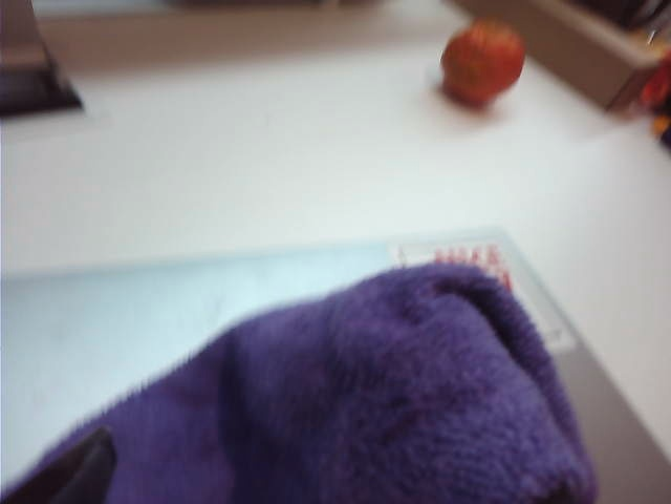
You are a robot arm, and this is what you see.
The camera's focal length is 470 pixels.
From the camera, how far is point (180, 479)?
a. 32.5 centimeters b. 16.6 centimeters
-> b.
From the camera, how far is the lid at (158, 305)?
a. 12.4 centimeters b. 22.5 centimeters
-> b.
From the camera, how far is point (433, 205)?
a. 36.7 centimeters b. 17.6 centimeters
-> a.
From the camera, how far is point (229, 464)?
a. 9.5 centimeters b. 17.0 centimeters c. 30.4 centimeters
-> b.
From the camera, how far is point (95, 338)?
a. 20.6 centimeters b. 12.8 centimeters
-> a.
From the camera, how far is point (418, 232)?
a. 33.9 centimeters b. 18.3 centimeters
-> a.
